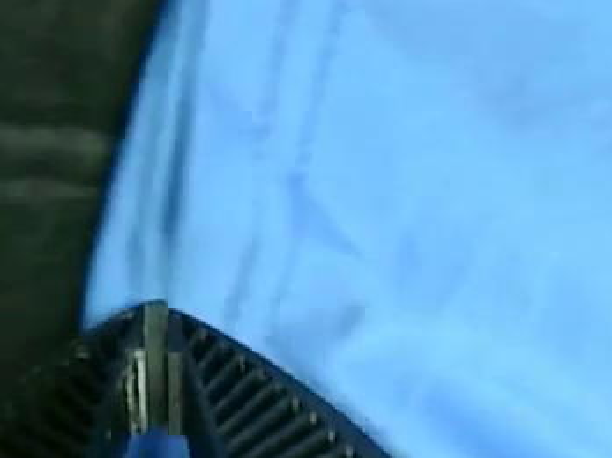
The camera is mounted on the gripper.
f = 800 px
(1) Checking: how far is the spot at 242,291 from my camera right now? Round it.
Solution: 0.13 meters.
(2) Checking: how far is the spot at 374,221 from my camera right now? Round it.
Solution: 0.14 meters.
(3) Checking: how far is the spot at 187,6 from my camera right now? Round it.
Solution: 0.12 meters.
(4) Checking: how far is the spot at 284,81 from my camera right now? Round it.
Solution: 0.13 meters.
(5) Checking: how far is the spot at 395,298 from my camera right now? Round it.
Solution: 0.14 meters.
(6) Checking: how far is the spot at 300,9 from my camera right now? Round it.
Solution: 0.12 meters.
